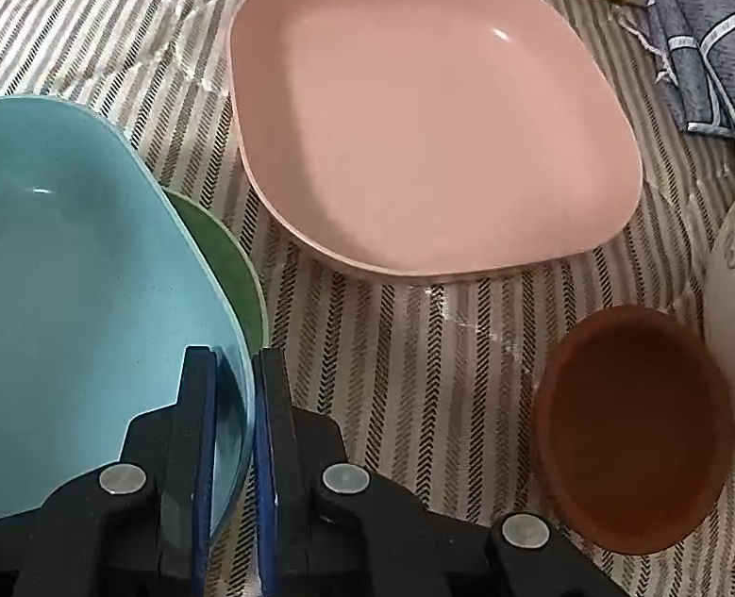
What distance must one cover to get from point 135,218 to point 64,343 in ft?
0.126

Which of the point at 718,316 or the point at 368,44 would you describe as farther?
the point at 368,44

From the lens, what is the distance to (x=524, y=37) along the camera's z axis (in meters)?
0.227

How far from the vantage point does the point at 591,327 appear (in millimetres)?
162

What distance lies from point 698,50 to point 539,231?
135 millimetres

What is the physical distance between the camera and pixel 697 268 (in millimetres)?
214

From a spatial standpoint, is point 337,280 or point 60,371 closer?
point 60,371

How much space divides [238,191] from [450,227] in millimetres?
75

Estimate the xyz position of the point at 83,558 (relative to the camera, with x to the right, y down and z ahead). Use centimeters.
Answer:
(-3.2, 3.3, 6.0)

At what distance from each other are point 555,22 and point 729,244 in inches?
4.59

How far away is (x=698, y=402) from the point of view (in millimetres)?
162

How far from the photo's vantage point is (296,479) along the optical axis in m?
0.083

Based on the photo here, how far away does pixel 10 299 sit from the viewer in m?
0.139

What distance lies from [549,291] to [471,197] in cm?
4.4

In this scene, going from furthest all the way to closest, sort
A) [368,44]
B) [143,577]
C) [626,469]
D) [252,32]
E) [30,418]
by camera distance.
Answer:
[368,44] > [252,32] > [626,469] > [30,418] > [143,577]

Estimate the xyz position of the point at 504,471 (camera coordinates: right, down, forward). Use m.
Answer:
(0.043, 0.053, 0.170)

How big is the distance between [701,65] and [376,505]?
0.259m

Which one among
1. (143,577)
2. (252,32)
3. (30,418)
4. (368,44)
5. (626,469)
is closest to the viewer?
(143,577)

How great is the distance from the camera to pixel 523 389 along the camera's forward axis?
0.182 meters

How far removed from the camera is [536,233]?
8.10 inches

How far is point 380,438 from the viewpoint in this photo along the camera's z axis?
16.9 cm

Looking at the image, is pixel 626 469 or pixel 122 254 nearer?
pixel 122 254

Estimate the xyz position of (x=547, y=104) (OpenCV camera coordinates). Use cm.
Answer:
(7.7, -7.6, 22.3)
